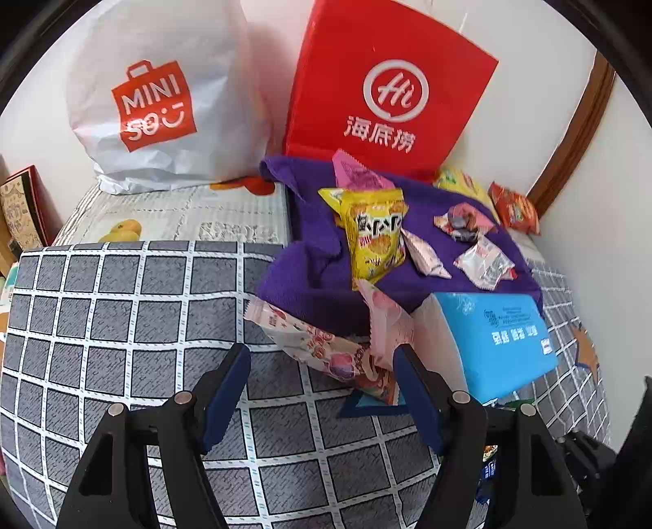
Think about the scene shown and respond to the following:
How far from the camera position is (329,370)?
141 millimetres

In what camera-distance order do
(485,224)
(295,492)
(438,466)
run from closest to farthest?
1. (295,492)
2. (438,466)
3. (485,224)

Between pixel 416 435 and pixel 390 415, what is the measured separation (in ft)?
0.091

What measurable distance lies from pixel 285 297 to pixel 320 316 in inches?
1.04

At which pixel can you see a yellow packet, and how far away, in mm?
[377,239], 188 mm

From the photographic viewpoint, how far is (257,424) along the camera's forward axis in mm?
134

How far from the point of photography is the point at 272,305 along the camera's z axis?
15.6 cm

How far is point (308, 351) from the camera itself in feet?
0.452

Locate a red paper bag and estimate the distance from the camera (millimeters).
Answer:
[387,101], 235 millimeters

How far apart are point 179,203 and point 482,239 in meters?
0.370

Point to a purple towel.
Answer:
[314,276]

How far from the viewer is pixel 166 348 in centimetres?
14.2

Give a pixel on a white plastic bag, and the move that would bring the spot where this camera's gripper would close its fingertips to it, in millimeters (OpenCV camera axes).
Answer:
(163,101), offset (-153, -212, 28)

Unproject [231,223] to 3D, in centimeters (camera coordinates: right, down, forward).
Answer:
(-8.9, -5.9, 23.4)

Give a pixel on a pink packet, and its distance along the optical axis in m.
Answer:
(326,346), 0.146 m

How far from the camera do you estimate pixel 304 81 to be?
0.209m

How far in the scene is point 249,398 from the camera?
0.143 meters

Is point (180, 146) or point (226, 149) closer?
point (180, 146)

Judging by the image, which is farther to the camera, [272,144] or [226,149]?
[272,144]

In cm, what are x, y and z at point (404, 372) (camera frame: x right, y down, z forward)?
(3.6, 3.8, 9.8)

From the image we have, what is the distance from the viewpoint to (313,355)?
0.138m

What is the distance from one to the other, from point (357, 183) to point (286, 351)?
170 millimetres
